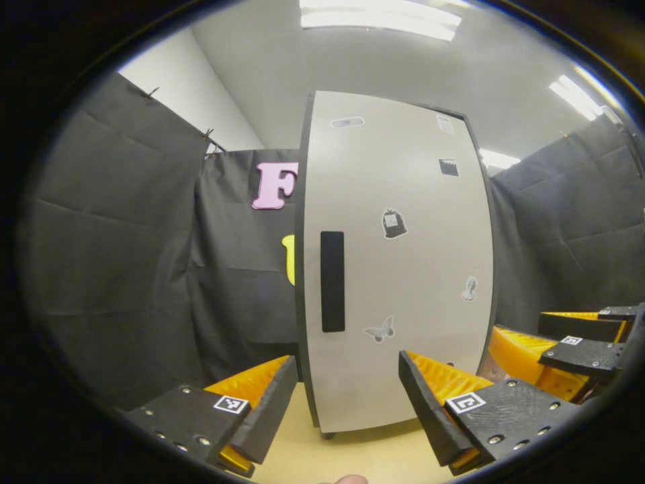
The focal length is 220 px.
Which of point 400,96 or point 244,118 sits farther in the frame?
point 244,118

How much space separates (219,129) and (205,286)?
1644mm

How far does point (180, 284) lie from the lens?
81.5 centimetres

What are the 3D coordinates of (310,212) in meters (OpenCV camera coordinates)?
(-0.017, -0.048, 0.304)

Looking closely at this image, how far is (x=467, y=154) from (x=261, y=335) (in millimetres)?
1037

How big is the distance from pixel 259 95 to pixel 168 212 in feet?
6.304

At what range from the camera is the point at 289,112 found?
2.095m

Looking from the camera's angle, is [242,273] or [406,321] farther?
[242,273]

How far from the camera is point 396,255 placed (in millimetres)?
295

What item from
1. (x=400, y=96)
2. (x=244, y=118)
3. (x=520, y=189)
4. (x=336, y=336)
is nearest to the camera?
(x=336, y=336)

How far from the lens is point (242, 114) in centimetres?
204.6

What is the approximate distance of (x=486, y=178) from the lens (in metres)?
0.322

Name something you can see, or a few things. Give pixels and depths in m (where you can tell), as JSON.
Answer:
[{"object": "wooden table", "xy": [349, 451]}, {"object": "tall pale cabinet door", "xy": [396, 269], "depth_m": 0.292}]

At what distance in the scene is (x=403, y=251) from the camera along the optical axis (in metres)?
0.296

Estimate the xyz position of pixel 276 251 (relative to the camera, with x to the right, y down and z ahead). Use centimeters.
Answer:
(-21.6, 5.1, 98.8)

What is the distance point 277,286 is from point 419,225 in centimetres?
76.7

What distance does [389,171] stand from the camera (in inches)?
12.52

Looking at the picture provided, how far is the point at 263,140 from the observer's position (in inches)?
106.61
